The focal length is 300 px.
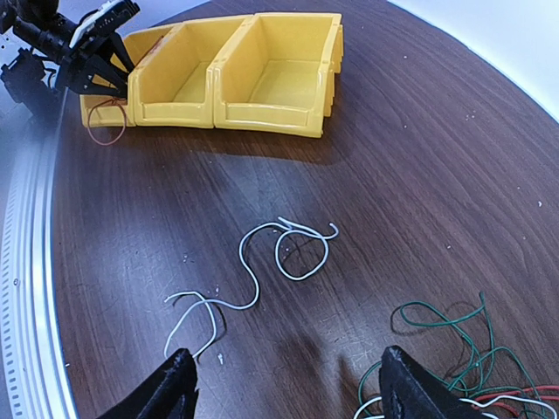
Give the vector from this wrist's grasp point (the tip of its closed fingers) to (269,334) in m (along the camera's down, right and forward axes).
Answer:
(0.050, -0.013, 0.136)

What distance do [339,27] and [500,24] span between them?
0.285 metres

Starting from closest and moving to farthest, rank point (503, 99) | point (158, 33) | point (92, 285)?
point (92, 285) → point (503, 99) → point (158, 33)

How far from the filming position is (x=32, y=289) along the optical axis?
27.6cm

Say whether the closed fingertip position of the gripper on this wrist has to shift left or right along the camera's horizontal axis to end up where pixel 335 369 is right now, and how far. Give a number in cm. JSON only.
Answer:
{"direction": "right", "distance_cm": 3.9}

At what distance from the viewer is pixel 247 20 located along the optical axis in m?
0.341

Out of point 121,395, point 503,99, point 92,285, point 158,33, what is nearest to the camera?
point 121,395

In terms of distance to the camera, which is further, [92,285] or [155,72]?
[155,72]

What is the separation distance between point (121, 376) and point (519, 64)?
66.5cm

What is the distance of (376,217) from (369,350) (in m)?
0.119

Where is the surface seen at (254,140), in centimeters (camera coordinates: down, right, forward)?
(-7.6, -3.3, 33.2)

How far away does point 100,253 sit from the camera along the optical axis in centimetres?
28.8

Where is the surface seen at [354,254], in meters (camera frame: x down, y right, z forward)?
(0.041, 0.061, 0.251)

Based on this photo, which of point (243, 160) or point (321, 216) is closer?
point (321, 216)

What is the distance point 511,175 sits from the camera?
0.263 m

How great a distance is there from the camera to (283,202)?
287 millimetres

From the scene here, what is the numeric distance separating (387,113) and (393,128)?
0.027 m

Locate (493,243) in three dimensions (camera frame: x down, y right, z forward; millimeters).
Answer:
(35, 200, 232)

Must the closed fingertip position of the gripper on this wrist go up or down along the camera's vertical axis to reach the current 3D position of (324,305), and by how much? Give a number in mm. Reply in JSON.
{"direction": "down", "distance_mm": 26}

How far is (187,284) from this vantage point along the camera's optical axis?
259mm

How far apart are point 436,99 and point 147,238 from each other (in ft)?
1.261

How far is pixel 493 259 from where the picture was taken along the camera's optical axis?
0.225 metres

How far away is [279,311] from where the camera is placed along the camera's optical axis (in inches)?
9.32

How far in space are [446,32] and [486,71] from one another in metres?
0.123

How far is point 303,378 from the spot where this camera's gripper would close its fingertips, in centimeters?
14.1

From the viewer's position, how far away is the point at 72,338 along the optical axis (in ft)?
0.794

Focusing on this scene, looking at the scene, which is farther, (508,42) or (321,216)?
(508,42)
